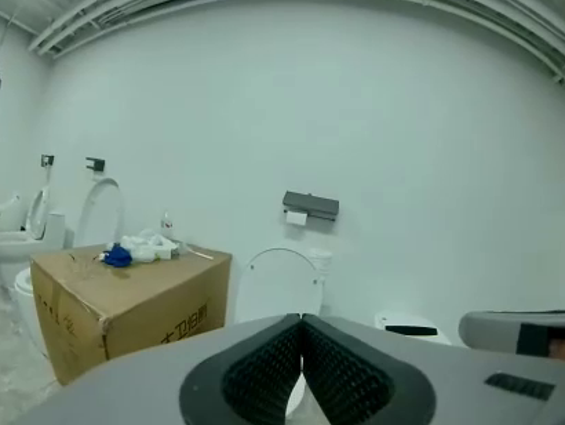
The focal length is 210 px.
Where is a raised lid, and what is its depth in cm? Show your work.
Position in the image: (279, 273)
Edge pixels: (238, 287), (322, 278)
Size in the image = √((322 − 238)² + (287 − 278)²) = 84 px
Physical size ≈ 36.6 cm
Distance from the camera = focal length × physical size / size in the image = 210 × 36.6 / 84 = 91.5 cm
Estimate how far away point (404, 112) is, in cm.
106.0
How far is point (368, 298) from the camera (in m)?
1.097
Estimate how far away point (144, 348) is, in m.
0.517
